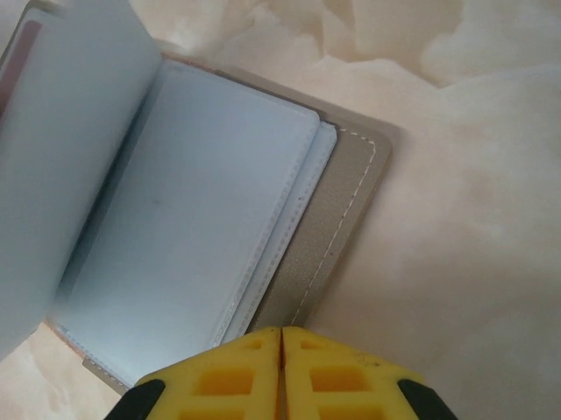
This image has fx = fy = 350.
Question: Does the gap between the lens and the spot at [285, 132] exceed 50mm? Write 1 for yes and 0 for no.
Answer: 1

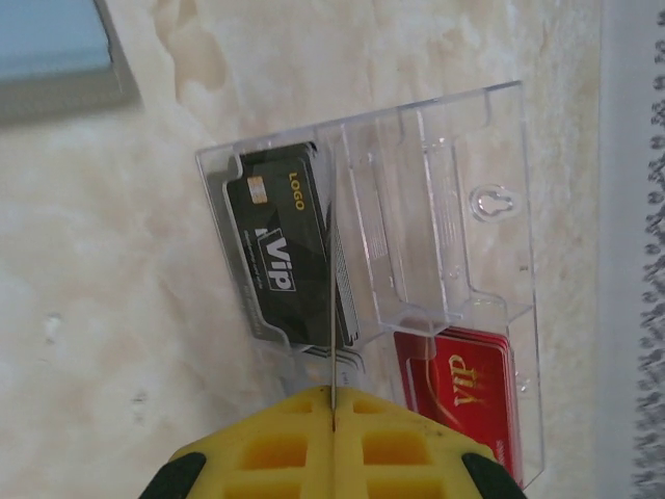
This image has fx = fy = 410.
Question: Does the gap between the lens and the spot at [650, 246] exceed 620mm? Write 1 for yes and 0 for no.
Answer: 0

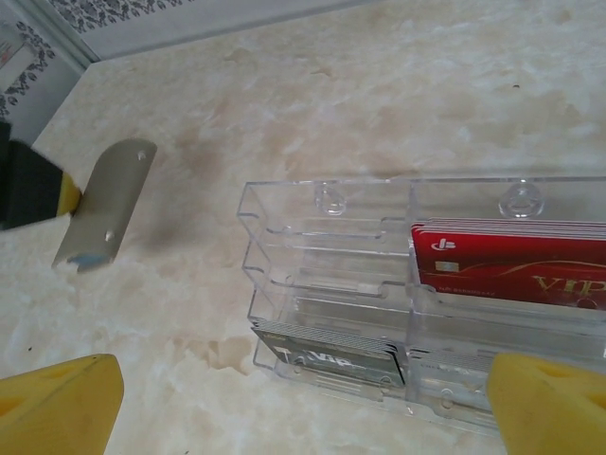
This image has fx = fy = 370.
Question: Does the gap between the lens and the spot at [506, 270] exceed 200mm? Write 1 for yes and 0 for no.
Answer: 0

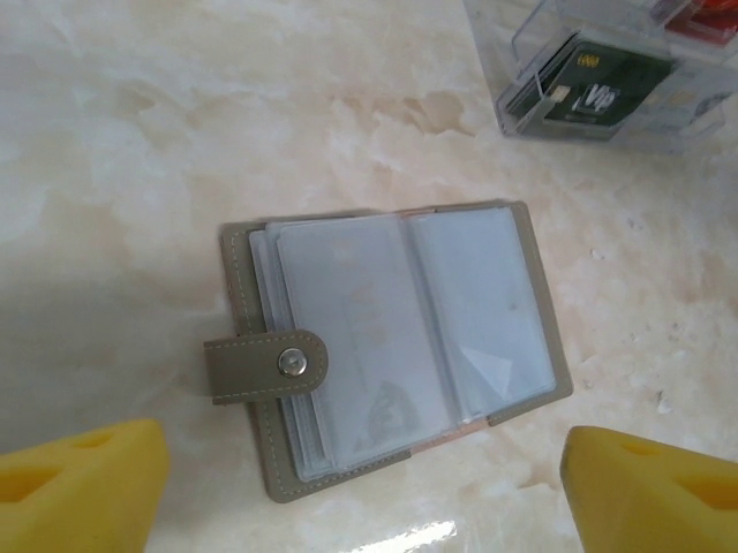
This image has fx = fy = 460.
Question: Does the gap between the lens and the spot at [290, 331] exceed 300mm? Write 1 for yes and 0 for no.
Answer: 0

